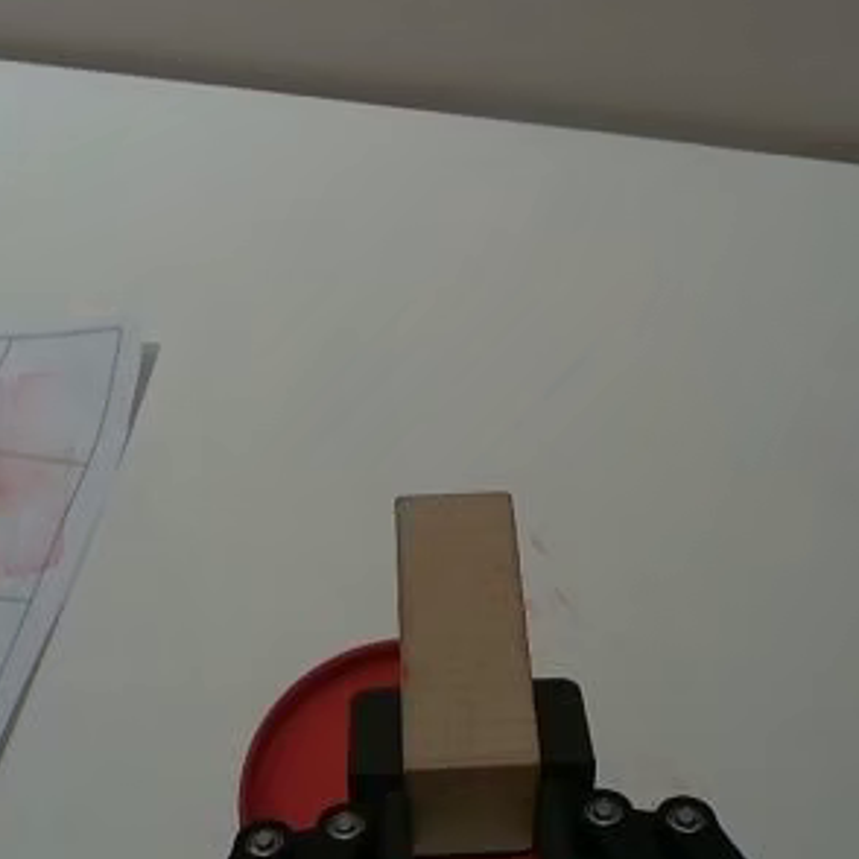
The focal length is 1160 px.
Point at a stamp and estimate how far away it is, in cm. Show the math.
Pixel: (463, 664)
Opposite edges: (454, 495), (478, 854)
Span in pixels = √((478 − 454)² + (854 − 495)²) = 360 px
True span ≈ 5.2 cm
Depth = focal length × true span ÷ span in pixels = 1160 × 5.2 ÷ 360 = 16.8 cm
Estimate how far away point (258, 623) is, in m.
0.26
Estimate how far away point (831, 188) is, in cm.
33.6
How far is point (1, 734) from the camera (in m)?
0.24
